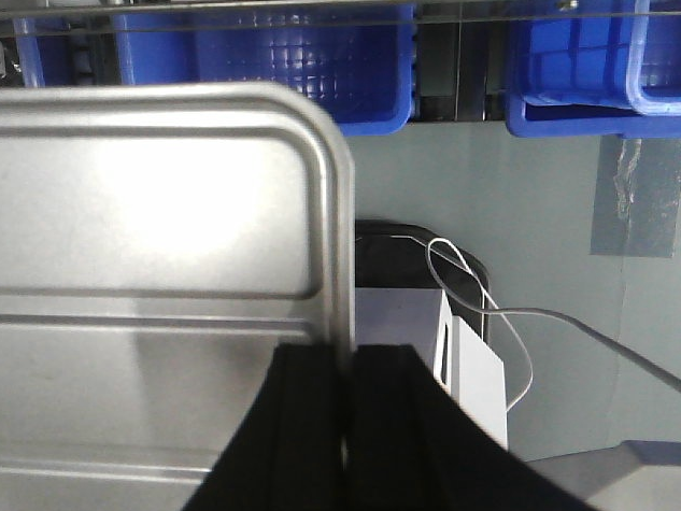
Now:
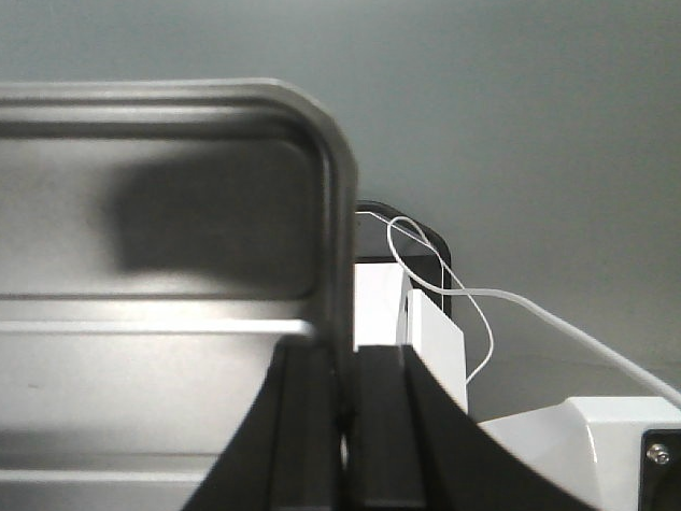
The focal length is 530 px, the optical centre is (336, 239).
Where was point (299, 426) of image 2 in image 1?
on the gripper
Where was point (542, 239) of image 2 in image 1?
[586, 267]
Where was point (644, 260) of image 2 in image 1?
out of view
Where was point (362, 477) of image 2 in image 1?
on the gripper
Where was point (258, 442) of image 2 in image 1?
on the gripper
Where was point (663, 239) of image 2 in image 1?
out of view
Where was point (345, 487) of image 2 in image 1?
on the gripper
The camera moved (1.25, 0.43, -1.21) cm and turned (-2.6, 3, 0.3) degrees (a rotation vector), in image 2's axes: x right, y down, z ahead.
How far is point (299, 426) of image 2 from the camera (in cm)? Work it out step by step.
Same point in image 1: it moves with the camera, so can't triangulate
Depth by eye: about 9.2 cm
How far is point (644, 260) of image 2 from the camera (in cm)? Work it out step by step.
Same point in image 1: out of view, so can't triangulate
Depth by eye: about 100.2 cm
